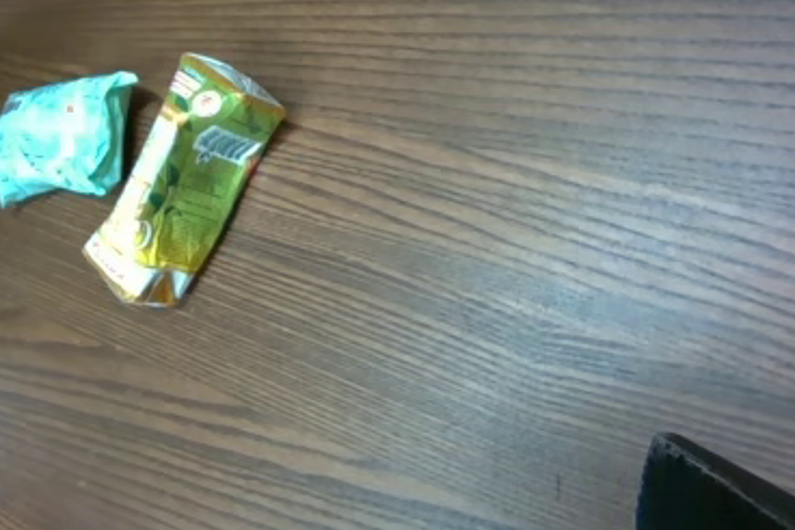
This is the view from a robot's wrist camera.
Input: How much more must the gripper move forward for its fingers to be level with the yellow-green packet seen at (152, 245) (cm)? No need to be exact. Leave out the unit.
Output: 26
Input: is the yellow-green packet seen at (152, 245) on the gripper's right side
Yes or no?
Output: no
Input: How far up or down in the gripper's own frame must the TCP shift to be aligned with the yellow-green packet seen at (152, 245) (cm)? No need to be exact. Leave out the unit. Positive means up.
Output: -10
